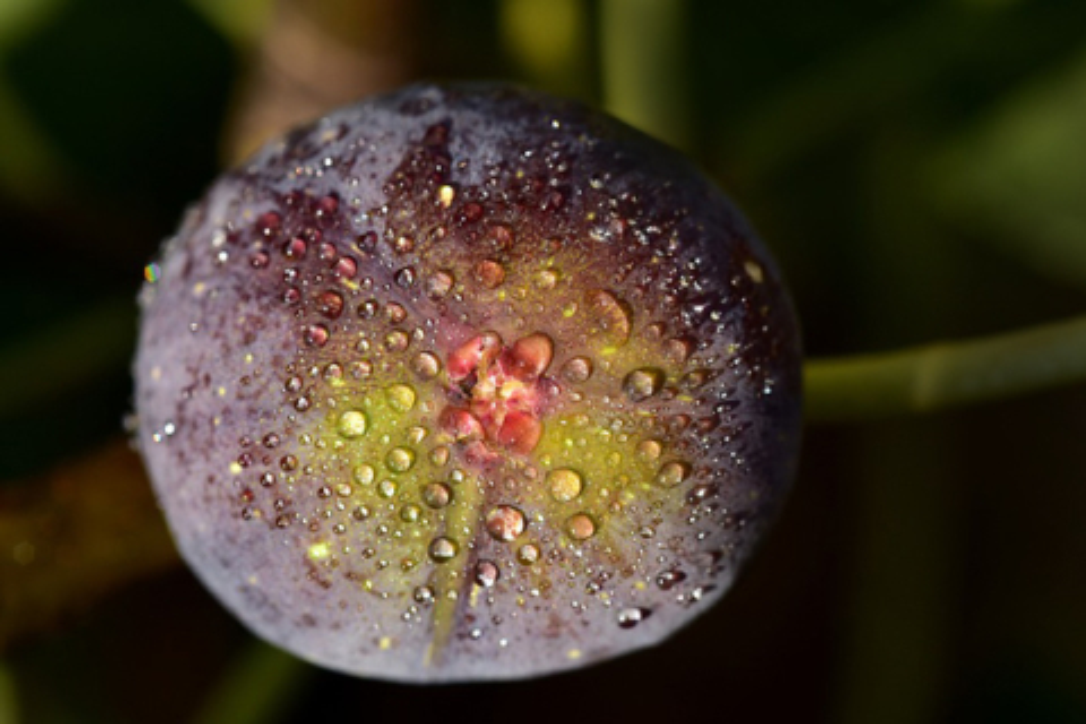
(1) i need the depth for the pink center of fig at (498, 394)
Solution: 125 mm
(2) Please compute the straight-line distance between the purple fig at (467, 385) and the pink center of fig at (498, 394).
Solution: 2 mm
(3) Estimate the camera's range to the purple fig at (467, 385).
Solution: 125 mm
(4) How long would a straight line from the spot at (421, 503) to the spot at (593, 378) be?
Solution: 14 mm
